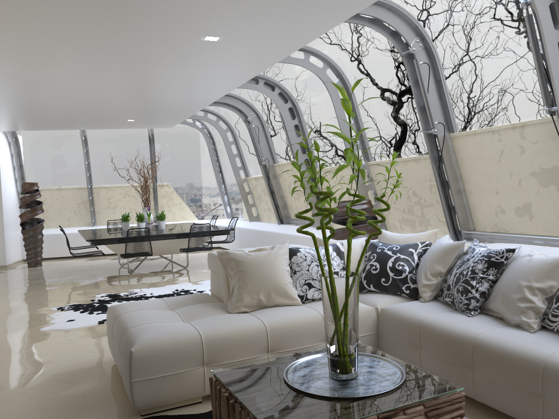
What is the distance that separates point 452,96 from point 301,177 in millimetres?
3269

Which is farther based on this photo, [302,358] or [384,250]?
[384,250]

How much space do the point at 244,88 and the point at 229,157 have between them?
329cm

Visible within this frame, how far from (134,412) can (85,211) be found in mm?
9826

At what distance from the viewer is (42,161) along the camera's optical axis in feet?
37.9

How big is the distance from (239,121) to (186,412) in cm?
778

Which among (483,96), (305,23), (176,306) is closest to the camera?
(176,306)

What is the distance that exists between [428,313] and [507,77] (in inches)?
98.0

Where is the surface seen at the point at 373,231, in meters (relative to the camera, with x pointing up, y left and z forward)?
(-0.26, -1.12, 5.77)

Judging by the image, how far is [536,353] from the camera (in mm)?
2560

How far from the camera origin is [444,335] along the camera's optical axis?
10.2ft

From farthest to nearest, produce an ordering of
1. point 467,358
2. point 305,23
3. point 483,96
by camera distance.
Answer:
point 483,96 → point 305,23 → point 467,358

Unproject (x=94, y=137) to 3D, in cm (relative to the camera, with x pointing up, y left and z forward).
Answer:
(173, 443, 1158)

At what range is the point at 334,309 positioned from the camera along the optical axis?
2.40 metres

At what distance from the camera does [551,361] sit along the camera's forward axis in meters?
2.46

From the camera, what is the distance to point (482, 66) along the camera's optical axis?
469 cm

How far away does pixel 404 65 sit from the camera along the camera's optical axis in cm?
557

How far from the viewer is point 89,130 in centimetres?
1143

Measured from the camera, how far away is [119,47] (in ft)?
16.0

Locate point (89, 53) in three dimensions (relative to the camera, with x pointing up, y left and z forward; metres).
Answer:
(1.62, 1.97, 5.02)

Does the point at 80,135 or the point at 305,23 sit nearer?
the point at 305,23

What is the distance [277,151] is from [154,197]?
421 cm

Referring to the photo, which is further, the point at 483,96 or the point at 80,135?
the point at 80,135
